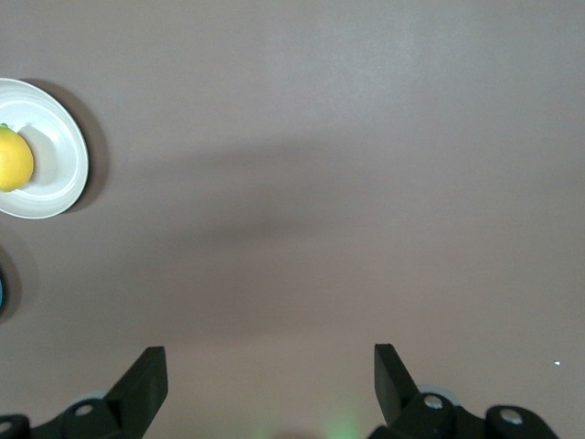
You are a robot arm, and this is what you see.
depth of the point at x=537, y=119 0.481 metres.
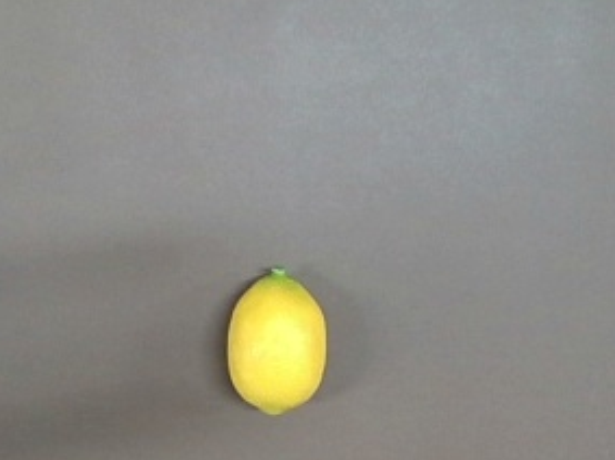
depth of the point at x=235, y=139 0.547 metres.
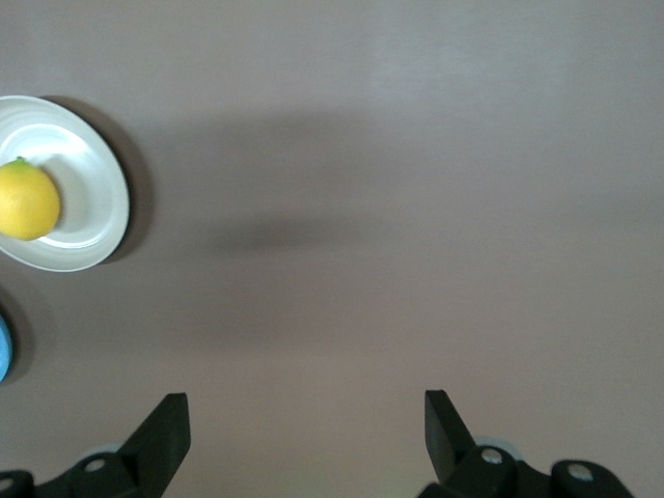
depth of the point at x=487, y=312 0.484 metres.
